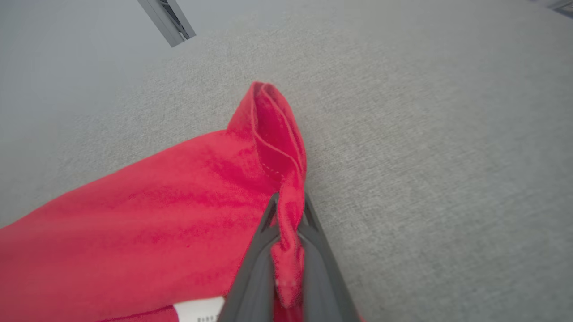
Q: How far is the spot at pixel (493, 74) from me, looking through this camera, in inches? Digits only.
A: 4.6
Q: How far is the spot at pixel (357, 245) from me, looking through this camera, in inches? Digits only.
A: 3.6
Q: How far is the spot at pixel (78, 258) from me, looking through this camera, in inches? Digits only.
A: 4.6
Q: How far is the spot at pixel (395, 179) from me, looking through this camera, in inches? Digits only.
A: 4.0
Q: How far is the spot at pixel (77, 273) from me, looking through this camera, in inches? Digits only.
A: 4.4
